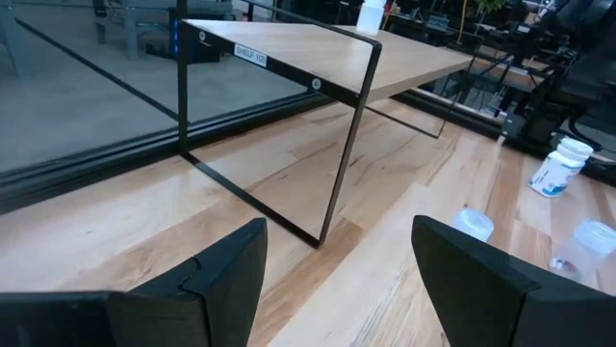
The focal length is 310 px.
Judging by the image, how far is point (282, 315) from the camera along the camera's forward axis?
0.740 feet

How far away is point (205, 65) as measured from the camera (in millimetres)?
3262

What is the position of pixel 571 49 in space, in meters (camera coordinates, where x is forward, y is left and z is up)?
(0.555, -0.468, 0.229)

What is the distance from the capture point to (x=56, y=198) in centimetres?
27.4

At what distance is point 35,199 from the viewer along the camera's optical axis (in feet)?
0.866

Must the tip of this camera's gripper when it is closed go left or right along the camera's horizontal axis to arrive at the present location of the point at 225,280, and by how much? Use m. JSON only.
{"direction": "left", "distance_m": 0.029}

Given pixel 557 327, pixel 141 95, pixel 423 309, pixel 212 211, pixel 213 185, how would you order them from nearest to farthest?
1. pixel 557 327
2. pixel 423 309
3. pixel 212 211
4. pixel 213 185
5. pixel 141 95

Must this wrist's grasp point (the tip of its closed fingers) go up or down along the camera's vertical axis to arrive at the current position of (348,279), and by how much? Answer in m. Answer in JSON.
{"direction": "down", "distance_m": 0.068}

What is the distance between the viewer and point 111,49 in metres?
3.078

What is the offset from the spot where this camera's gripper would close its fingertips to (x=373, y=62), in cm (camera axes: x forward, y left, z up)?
(9.1, -3.1, 9.3)

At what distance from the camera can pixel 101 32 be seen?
331.4 cm

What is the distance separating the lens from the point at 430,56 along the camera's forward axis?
1.426 ft

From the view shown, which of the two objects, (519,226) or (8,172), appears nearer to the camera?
(8,172)

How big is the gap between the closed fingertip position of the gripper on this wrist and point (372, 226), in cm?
23.3

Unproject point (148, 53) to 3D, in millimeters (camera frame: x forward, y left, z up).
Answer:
(3172, 1663, 1267)

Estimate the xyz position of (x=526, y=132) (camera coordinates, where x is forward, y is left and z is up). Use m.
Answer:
(0.622, -0.436, 0.090)

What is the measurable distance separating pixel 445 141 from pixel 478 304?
0.571 meters

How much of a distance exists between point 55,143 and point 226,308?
83.23 inches

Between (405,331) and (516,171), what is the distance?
43.6 cm

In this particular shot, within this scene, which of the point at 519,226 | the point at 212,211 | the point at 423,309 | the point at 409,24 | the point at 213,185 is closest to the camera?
the point at 423,309

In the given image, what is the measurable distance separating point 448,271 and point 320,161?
0.346 m

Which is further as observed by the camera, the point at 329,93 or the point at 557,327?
the point at 329,93

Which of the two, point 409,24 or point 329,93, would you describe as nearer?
point 329,93

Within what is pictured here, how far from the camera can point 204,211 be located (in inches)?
11.78

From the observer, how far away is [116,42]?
10.716 ft

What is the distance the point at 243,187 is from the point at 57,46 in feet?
11.467

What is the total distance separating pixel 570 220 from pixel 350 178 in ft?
1.049
